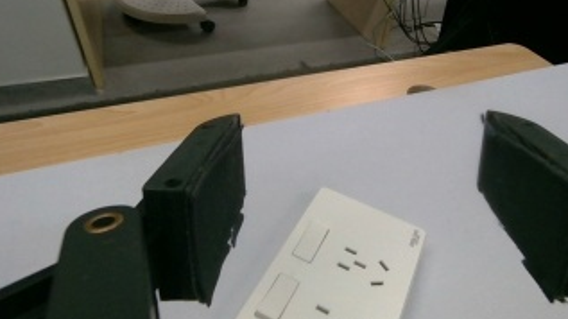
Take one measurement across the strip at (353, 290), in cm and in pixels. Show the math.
Physical size: about 8.4 cm
Endpoints: (275, 258), (402, 311)
Apparent size = sqrt((402 - 275)^2 + (311 - 258)^2) = 138 px
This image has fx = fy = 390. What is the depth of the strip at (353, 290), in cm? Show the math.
Depth = focal length * physical size / apparent size = 390 * 8.4 / 138 = 23.7 cm
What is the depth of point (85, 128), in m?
0.386
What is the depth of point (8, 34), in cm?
117.2
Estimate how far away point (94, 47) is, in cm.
135.8
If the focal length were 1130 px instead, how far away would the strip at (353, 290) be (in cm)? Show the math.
Depth = focal length * physical size / apparent size = 1130 * 8.4 / 138 = 68.8 cm
